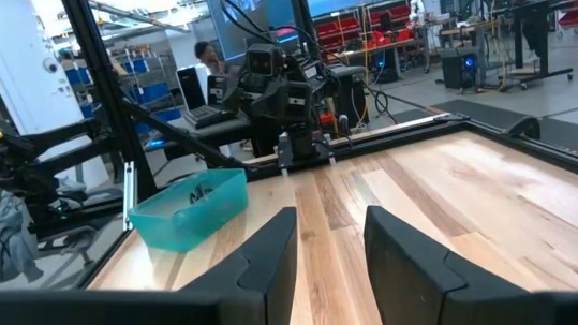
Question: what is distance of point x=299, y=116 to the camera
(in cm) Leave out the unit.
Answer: 60.1

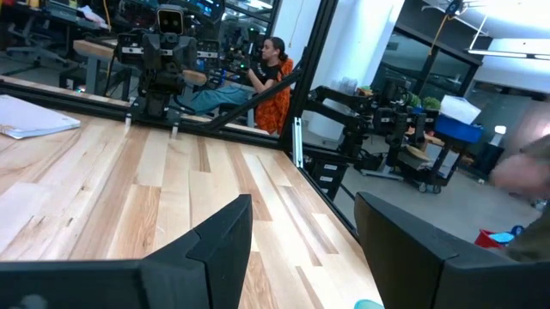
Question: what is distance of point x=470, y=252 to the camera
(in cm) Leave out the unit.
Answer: 6.1

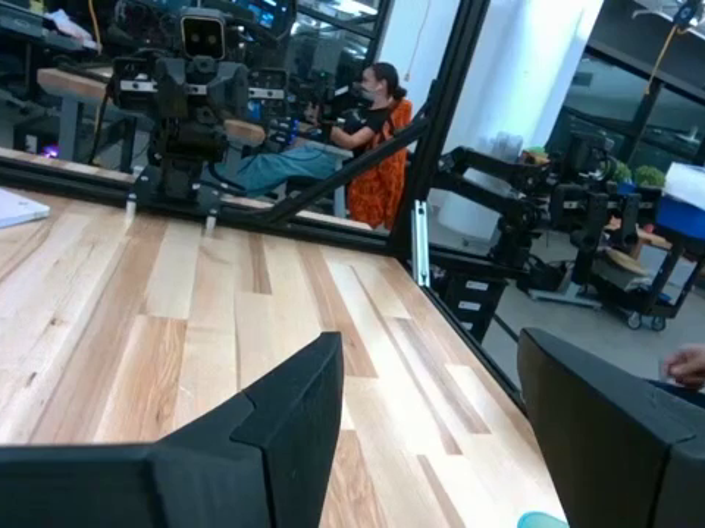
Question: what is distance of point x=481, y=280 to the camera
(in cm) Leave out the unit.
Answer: 91.2

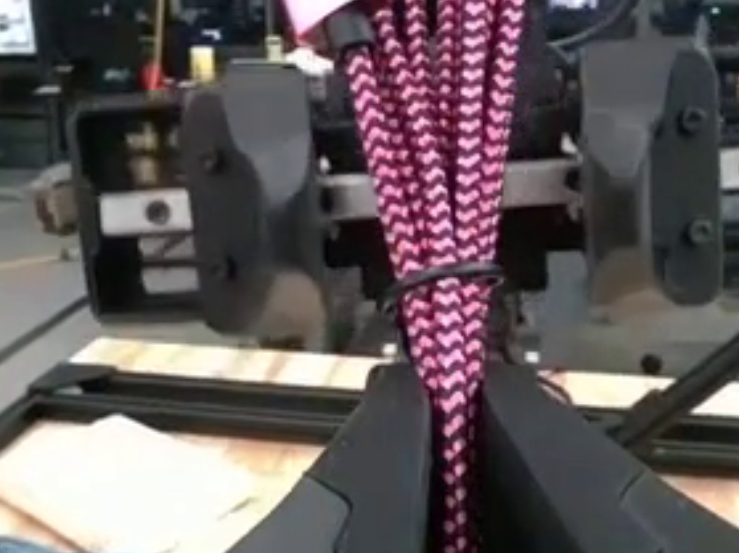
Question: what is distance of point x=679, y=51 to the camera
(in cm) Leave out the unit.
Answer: 19.5

